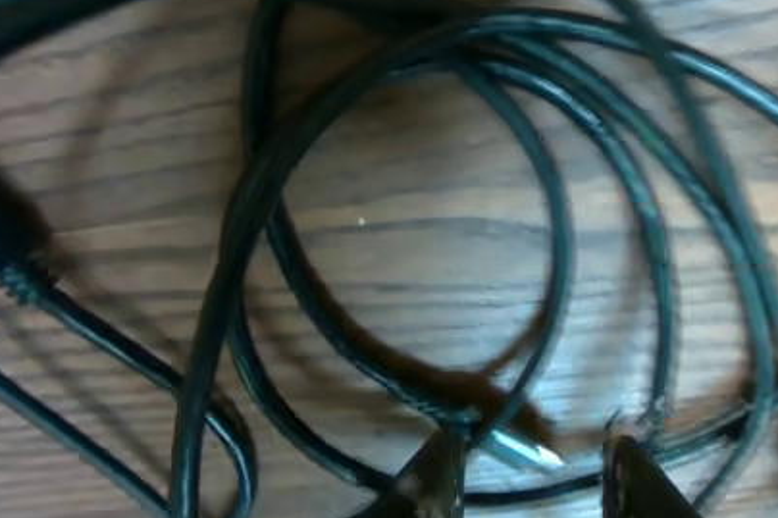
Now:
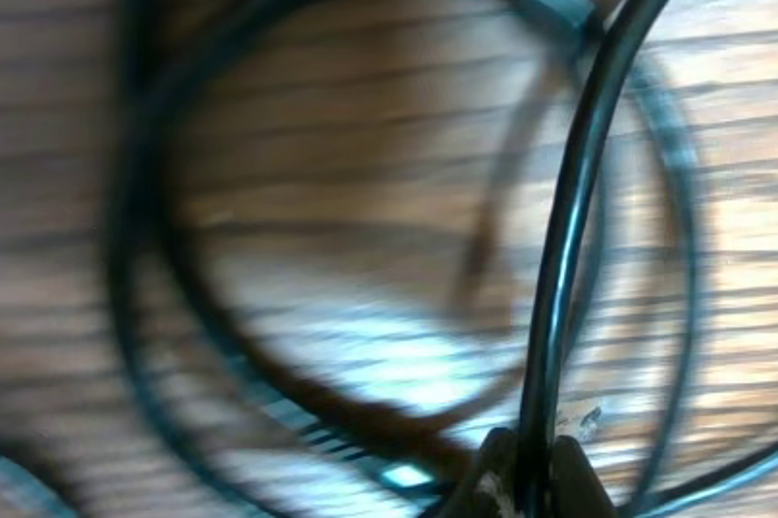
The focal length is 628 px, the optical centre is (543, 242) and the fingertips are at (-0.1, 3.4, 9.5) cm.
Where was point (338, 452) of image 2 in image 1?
[417, 407]
